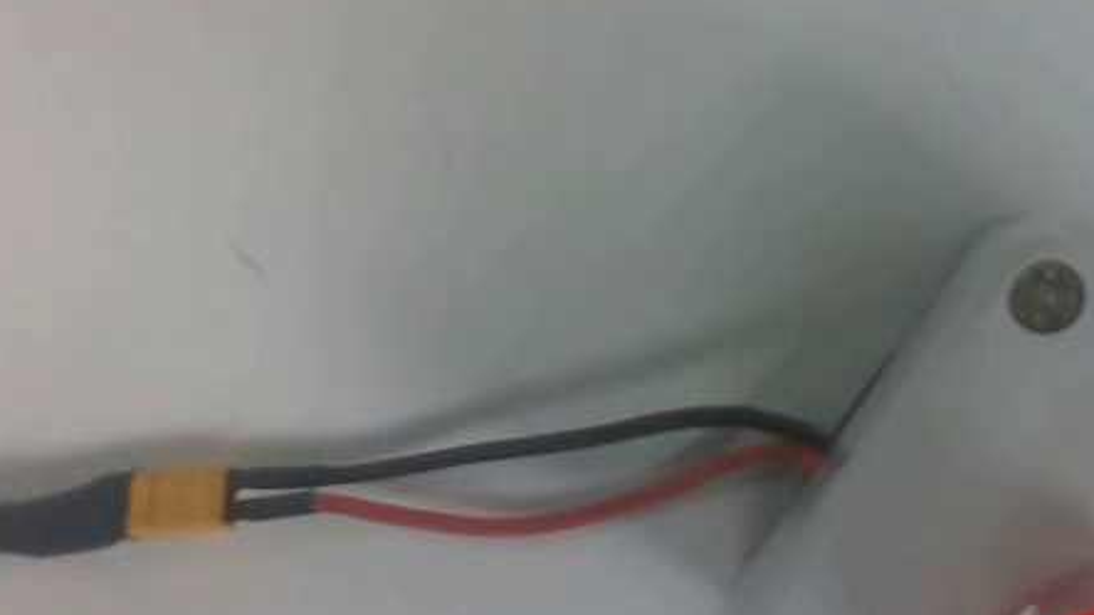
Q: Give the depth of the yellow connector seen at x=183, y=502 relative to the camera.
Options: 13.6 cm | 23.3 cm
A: 23.3 cm
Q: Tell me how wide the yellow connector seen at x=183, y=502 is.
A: 1.0 cm
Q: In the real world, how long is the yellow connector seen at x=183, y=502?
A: 1.5 cm
